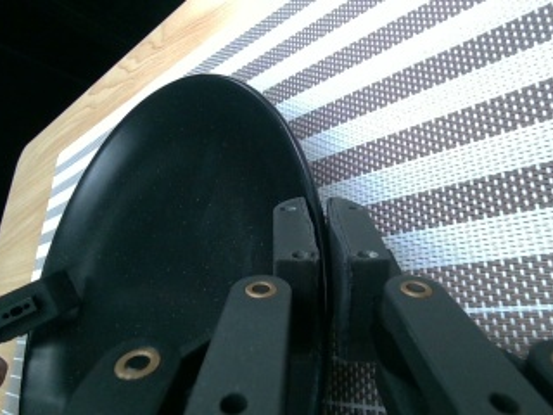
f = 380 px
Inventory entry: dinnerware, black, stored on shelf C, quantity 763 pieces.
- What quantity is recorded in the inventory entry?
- The recorded quantity is 763 pieces.
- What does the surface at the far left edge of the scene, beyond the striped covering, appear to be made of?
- It appears to be made of light-coloured wood.
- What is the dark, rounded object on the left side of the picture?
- It is a black plate.
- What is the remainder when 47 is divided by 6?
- The remainder is 5.
- From where this photo was taken, how far away is point (247, 35) (mm)? No need to be exact. Return JSON.
- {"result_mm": 200}
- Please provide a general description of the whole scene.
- A black plate rests on a striped, woven placemat laid over a light wooden table. The dark fingers of a gripper, fitted with brass-coloured rings at their joints, are positioned on either side of the plate's rim.
